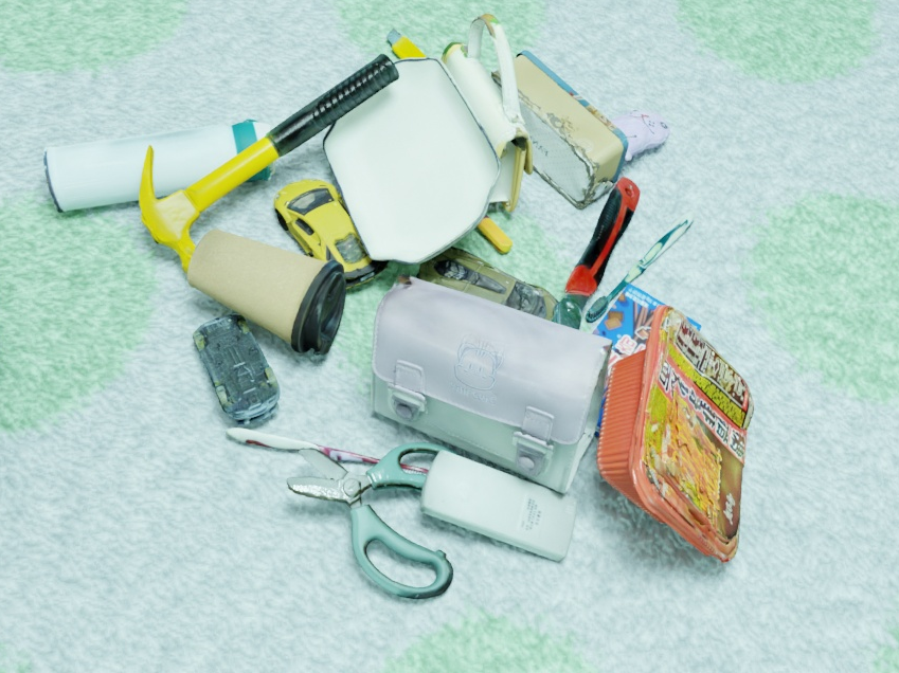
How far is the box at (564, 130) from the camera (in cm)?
106.1
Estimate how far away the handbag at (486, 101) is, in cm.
100.2
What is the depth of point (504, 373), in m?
0.789
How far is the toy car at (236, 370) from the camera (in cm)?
89.7
